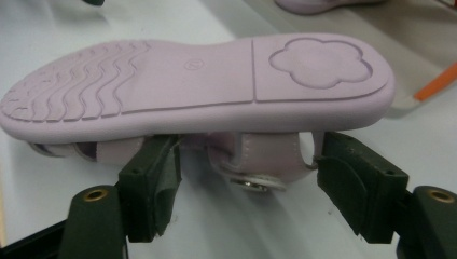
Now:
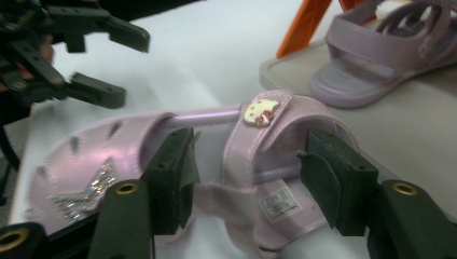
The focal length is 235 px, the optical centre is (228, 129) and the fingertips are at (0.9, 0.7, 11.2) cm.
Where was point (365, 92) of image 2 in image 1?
[314, 1]
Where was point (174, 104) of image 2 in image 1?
out of view
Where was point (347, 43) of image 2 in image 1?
out of view
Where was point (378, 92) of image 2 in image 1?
[322, 4]
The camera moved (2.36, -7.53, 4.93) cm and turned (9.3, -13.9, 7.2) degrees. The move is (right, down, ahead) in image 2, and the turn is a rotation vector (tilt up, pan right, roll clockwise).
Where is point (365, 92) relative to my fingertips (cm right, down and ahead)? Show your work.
Match in image 1: (314, 1)
Lens distortion: small
Corrected for the turn = (314, 1) rotated by (-9.3, 13.9, -7.2) degrees = (360, 22)
Parallax in y = 22 - 92 = -70 px
Pixels from centre = 22 - 129 = -107 px
Depth = (focal length * move down - pixels from centre * move ahead) / parallax = (235 * (-7.53) - (-107) * 4.93) / (-70) = (-1769.55 - (-527.51)) / (-70) = -1242.04 / (-70) = 17.7 cm
Right of the camera ≈ 10.5 cm
Down from the camera ≈ -2.8 cm
From the fingertips = (right, down, depth) - fingertips = (10.5, -2.8, 17.7) - (0.9, 0.7, 11.2) = (9.6, -3.5, 6.5) cm
Between the fingers? no
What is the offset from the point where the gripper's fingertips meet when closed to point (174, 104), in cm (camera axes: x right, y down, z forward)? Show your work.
Match in image 1: out of view, so can't triangulate
Depth ≈ 24.4 cm
Right of the camera = (x - centre x) * depth / focal length = (174 - 228) * 24.4 / 235 = -5.6 cm
Down from the camera = (y - centre y) * depth / focal length = (104 - 129) * 24.4 / 235 = -2.6 cm
From the fingertips = (right, down, depth) - fingertips = (-5.6, -2.6, 24.4) - (0.9, 0.7, 11.2) = (-6.5, -3.3, 13.2) cm
Between the fingers? no
